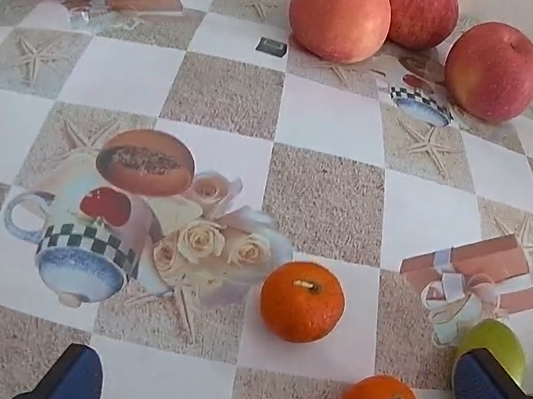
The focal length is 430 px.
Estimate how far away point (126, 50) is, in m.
0.24
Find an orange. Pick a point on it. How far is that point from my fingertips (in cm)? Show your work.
Where the fingertips would meet: pixel (273, 333), depth ≈ 13.1 cm
Orange: pixel (300, 297), depth ≈ 16.7 cm
Forward = object depth − fingertip depth = 16.7 − 13.1 = 3.6 cm
Right of the fingertips ≈ 1.0 cm
Down from the fingertips ≈ -0.5 cm
Total distance = √(forward² + right² + down²) = √(3.6² + 1.0² + (-0.5)²) = 3.8 cm
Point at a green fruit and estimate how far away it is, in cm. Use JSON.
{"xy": [495, 337], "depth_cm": 17.8}
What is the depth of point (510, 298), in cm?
22.0
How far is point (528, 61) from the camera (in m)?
0.25
